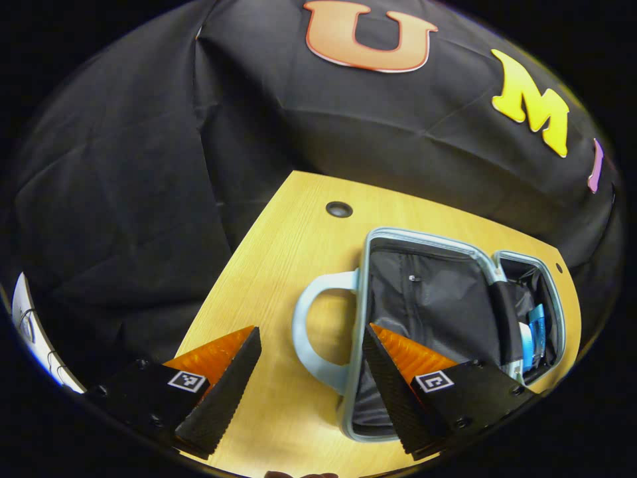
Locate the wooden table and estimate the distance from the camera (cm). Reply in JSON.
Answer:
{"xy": [285, 265], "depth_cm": 30.4}

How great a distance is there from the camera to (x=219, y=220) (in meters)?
0.552

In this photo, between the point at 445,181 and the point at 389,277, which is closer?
the point at 389,277

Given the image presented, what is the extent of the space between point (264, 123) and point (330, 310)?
0.466 metres

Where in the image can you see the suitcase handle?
(300, 332)

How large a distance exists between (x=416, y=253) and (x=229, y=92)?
1.775 ft

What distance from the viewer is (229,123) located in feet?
1.325

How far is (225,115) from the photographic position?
384 mm

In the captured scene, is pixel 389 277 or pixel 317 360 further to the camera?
pixel 389 277

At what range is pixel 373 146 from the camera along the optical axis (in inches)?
16.62

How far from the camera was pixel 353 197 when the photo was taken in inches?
17.87

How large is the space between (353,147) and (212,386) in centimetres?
50.1

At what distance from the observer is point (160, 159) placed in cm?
34.8

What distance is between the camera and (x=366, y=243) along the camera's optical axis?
27.1 cm

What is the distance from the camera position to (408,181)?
46.6 centimetres

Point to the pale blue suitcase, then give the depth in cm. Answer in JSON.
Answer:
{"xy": [438, 305], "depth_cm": 22.1}

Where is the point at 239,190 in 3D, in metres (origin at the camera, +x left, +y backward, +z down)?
(0.222, -0.547, -0.156)

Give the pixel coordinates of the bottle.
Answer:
[538, 325]

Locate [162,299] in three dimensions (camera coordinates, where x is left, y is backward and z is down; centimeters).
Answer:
(57.3, -59.0, 24.9)

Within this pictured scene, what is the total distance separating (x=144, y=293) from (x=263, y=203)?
0.561 meters
